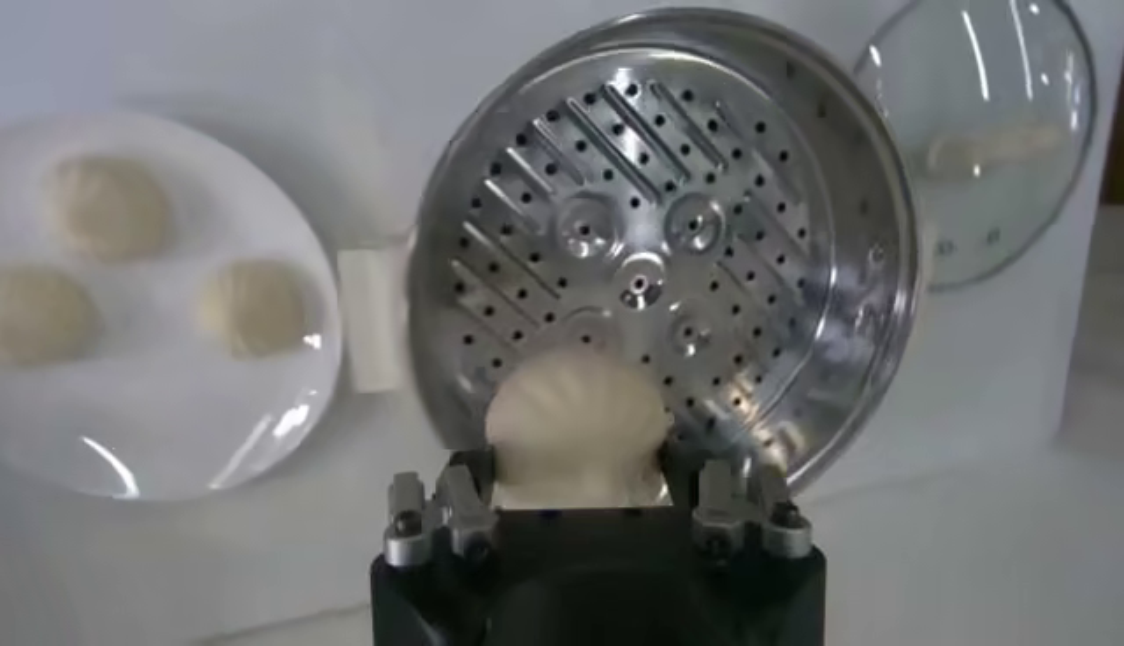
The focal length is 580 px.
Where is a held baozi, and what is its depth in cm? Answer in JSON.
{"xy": [575, 422], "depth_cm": 23.5}
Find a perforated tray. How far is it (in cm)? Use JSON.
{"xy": [705, 299], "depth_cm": 39.4}
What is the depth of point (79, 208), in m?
0.413
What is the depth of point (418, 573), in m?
0.142
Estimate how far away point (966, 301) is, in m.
0.621
